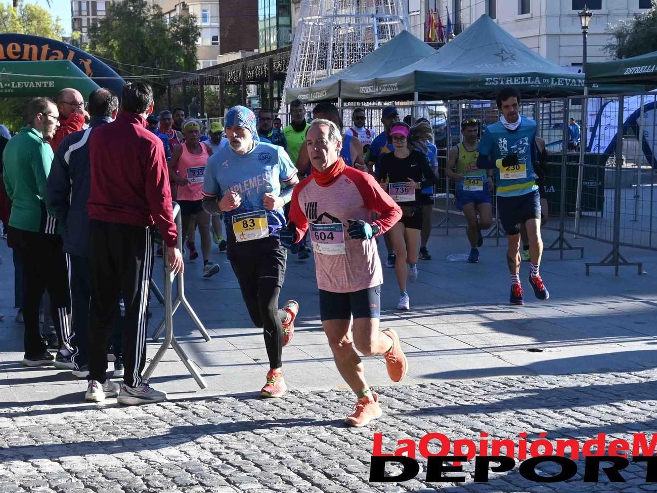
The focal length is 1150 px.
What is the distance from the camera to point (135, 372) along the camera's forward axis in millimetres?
7165

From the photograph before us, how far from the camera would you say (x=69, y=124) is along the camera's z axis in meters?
8.09

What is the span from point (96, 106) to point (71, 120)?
25.7 inches

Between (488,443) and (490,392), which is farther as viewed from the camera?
(490,392)

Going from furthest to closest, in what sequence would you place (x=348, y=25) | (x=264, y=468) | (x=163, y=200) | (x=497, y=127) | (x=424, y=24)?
(x=424, y=24) > (x=348, y=25) > (x=497, y=127) > (x=163, y=200) > (x=264, y=468)

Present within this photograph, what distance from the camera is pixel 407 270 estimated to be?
12.7m

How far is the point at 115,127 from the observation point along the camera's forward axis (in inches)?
274

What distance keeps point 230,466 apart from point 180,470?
255mm

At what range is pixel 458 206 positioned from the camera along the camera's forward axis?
15894 mm

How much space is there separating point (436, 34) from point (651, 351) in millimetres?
41024

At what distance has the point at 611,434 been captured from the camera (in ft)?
20.8

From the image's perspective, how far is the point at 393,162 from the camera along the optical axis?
12211mm

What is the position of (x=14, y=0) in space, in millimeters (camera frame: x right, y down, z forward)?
(-19796, -15510, 72174)

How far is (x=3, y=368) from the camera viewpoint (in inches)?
325

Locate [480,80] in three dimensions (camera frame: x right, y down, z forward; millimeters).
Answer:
(2299, -2519, 17524)

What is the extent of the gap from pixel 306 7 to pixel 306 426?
82.0ft

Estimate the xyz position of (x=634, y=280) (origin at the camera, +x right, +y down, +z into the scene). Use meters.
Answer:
(3.32, 0.36, 12.55)

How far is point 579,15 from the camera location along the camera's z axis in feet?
116

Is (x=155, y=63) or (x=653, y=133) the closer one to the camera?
(x=653, y=133)

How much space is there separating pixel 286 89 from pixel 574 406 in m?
22.7

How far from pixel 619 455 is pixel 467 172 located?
338 inches

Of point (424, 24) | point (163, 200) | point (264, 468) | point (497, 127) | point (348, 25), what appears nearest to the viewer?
point (264, 468)

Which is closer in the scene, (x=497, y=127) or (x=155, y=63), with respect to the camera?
(x=497, y=127)
